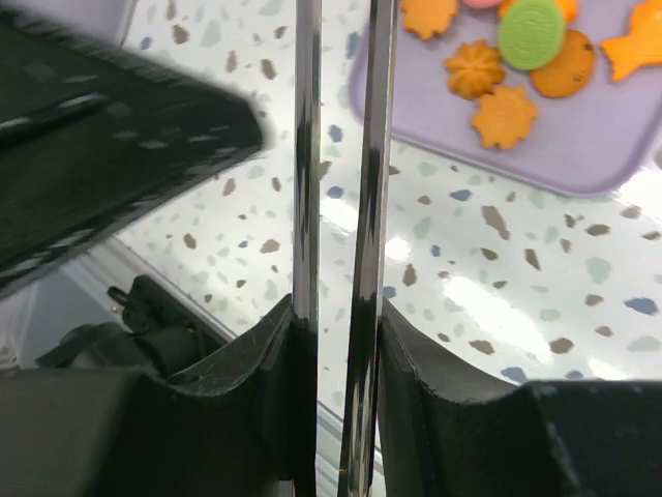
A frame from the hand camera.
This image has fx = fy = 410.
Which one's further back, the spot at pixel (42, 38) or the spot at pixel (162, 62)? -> The spot at pixel (162, 62).
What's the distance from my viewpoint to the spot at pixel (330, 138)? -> 359 millimeters.
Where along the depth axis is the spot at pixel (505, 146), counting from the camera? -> 289 millimeters.
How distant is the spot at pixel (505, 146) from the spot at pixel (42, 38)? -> 279 millimeters.
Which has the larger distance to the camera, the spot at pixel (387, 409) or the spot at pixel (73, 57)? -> The spot at pixel (387, 409).
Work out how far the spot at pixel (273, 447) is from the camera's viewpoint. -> 84 millimeters.
